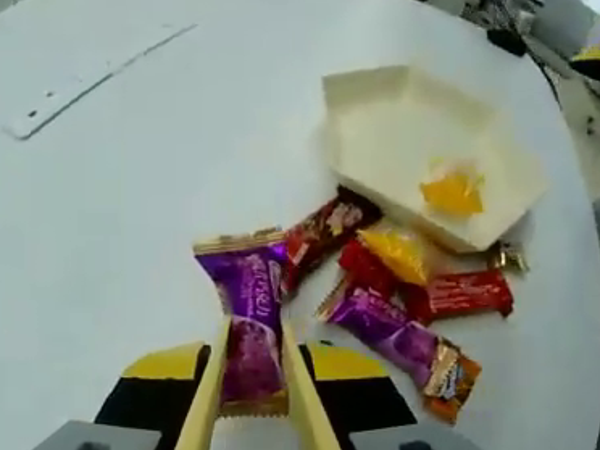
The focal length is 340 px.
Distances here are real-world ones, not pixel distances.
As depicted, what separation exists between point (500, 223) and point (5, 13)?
3.255ft

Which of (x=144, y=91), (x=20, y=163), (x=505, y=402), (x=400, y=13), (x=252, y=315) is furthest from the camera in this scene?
(x=400, y=13)

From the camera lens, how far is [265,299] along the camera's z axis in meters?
0.138

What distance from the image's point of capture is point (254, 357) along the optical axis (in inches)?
4.79

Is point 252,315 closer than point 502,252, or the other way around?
point 252,315

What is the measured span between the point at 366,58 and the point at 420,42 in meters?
0.145

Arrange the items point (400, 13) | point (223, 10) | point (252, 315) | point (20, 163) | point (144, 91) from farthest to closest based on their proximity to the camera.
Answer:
point (400, 13), point (223, 10), point (144, 91), point (20, 163), point (252, 315)

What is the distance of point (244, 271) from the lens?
0.144 meters

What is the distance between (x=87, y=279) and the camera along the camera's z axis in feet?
0.602

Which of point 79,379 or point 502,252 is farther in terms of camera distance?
point 502,252

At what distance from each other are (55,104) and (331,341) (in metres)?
0.342

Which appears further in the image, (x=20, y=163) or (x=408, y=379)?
(x=20, y=163)

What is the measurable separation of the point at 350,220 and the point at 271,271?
0.305 ft

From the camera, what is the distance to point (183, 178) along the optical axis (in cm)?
24.1

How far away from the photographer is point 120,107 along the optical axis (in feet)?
0.918

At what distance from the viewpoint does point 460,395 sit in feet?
0.546

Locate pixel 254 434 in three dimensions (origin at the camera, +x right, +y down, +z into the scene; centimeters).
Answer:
(-2.0, 11.0, 15.3)

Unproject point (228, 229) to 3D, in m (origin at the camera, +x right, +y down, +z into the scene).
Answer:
(-0.047, 0.003, 0.222)

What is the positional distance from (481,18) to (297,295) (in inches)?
168.93

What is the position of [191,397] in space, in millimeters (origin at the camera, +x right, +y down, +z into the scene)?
(-25, 44, 74)

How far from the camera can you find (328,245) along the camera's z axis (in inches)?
8.39

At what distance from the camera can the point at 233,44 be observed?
37.1 cm

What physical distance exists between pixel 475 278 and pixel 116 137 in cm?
30.2
